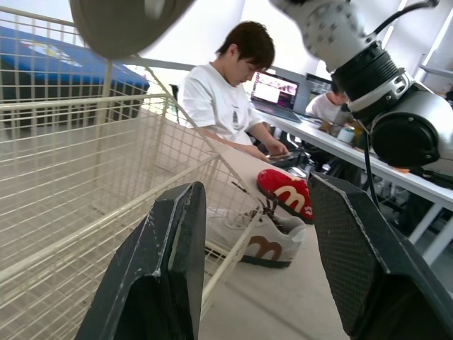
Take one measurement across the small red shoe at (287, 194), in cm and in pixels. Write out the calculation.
Real size ~ 6.7 cm
Edges: (280, 205), (299, 178)
Size in the image = sqrt((299 - 280)**2 + (205 - 178)**2) = 33 px
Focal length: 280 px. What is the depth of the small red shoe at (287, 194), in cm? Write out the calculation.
Depth = focal length * real size / size in the image = 280 * 6.7 / 33 = 56.8 cm
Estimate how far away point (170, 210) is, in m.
0.07
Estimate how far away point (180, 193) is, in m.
0.08
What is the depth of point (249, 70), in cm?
106.8
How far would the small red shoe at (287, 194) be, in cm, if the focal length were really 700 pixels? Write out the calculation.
Depth = focal length * real size / size in the image = 700 * 6.7 / 33 = 142.1 cm
